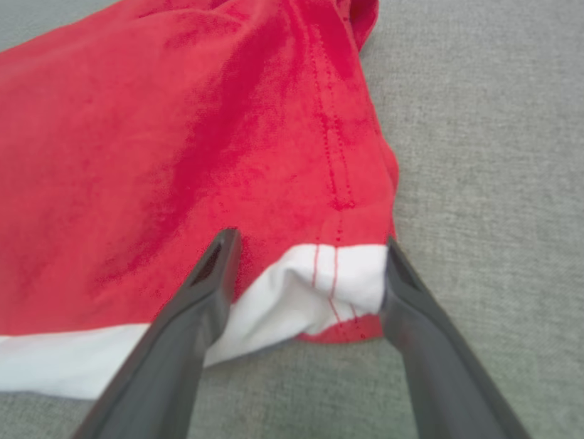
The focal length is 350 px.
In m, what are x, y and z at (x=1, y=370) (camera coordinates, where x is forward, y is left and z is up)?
(0.104, 0.087, -0.045)

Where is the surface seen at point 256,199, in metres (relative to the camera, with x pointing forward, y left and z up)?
(0.119, 0.012, 0.007)

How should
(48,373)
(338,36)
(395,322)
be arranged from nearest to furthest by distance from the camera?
(395,322) < (48,373) < (338,36)

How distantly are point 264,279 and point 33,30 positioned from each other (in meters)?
0.304

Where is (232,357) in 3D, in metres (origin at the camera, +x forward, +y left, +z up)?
(0.110, 0.019, -0.043)

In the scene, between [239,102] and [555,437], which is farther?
[239,102]

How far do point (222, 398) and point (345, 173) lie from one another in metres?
0.080

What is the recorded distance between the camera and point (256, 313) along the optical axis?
0.321ft

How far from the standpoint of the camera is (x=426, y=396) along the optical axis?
0.219 ft

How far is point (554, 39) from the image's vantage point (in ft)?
0.513

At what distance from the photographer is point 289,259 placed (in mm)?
98

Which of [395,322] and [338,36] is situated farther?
[338,36]

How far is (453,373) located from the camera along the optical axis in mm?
64

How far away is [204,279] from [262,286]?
0.018 metres

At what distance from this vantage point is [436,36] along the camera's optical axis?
0.170 metres

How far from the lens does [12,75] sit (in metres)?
0.127

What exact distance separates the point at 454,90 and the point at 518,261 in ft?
0.266

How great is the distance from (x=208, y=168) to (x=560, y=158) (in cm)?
12.8

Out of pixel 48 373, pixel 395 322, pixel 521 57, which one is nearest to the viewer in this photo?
pixel 395 322

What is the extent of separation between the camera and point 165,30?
119 mm

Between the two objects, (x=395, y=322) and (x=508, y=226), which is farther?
(x=508, y=226)

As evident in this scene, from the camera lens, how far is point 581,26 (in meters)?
0.159

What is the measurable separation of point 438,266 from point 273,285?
0.055 meters
